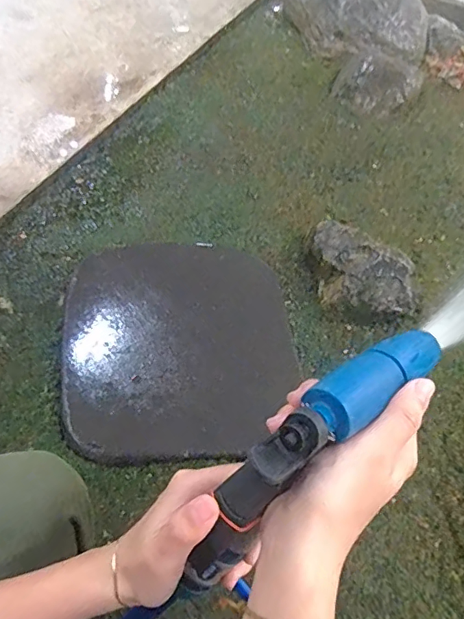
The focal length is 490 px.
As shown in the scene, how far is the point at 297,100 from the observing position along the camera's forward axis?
56.73 inches

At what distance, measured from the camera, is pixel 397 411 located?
25.3 centimetres

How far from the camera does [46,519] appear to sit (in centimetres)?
34.7

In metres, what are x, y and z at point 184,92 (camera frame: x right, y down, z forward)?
(-0.140, -0.616, 1.397)

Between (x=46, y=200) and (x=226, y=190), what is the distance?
1.394 feet

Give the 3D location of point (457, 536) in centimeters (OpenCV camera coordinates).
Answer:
(33.1, 33.7, 74.9)

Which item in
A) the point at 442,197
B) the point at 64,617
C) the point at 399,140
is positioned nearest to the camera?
the point at 64,617

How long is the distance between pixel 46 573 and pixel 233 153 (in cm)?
114.2

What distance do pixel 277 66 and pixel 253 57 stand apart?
0.283ft

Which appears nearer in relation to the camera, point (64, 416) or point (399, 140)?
point (64, 416)

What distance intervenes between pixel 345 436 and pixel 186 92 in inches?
53.20

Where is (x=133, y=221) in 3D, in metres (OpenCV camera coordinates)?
(-0.230, -0.204, 1.116)

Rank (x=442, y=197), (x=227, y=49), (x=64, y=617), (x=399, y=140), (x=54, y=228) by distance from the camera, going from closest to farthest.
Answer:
(x=64, y=617)
(x=54, y=228)
(x=442, y=197)
(x=399, y=140)
(x=227, y=49)

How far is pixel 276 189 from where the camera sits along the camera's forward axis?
3.887ft

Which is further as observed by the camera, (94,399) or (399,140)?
(399,140)

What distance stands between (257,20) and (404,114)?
0.649 metres

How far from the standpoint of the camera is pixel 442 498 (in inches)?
30.62

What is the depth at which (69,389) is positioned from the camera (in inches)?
32.47

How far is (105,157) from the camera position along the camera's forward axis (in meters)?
1.222

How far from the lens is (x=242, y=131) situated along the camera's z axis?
1324 millimetres

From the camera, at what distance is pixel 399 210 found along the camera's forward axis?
1162 mm

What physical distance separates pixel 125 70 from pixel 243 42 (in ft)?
1.434

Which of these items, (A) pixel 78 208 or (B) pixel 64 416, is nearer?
(B) pixel 64 416
